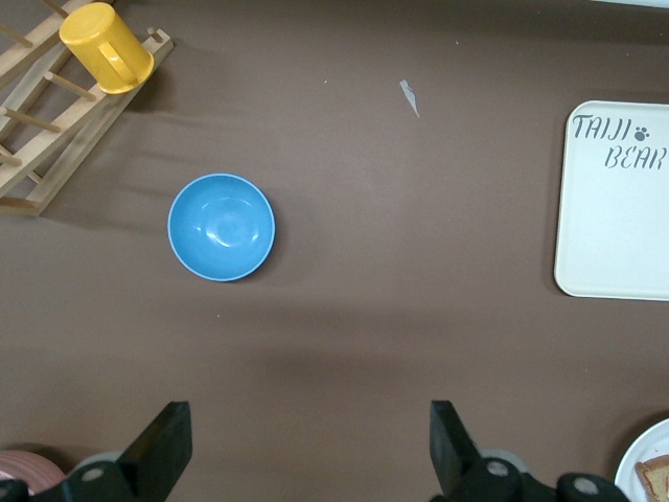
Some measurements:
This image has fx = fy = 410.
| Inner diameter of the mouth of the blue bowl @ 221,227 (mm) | 121 mm |
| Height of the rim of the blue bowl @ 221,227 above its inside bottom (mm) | 34 mm |
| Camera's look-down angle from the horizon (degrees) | 87° |
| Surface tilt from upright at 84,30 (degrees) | 71° |
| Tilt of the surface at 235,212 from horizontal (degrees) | 11° |
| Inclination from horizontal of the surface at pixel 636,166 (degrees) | 1° |
